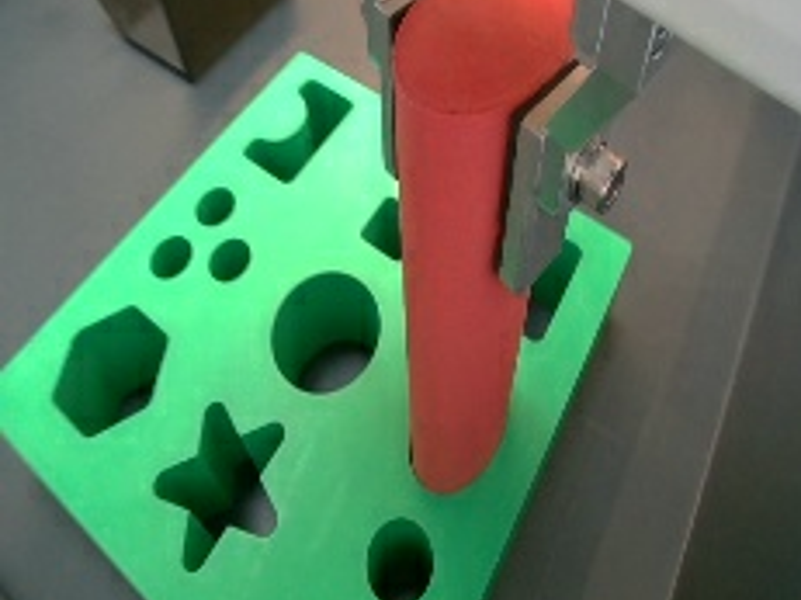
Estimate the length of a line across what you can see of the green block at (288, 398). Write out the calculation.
Physical span ≈ 23.0 cm
Edge pixels: (88, 281), (513, 529)
Span in pixels = √((513 - 88)² + (529 - 281)²) = 492 px
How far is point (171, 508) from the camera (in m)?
0.227
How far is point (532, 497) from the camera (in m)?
0.269
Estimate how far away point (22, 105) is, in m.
0.412
